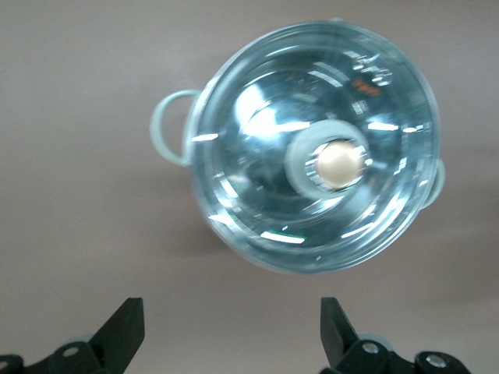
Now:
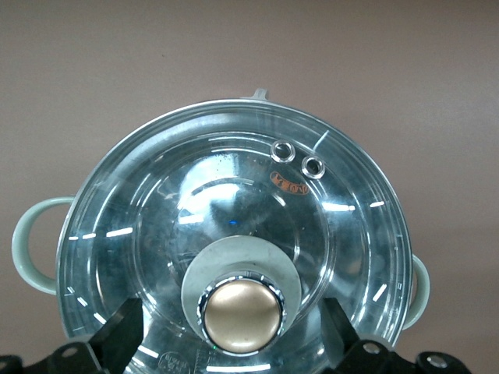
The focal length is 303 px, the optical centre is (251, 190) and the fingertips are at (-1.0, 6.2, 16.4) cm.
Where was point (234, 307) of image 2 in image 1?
[335, 159]
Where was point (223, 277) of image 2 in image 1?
[324, 142]
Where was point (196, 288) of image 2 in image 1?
[301, 153]
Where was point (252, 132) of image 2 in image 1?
[337, 48]
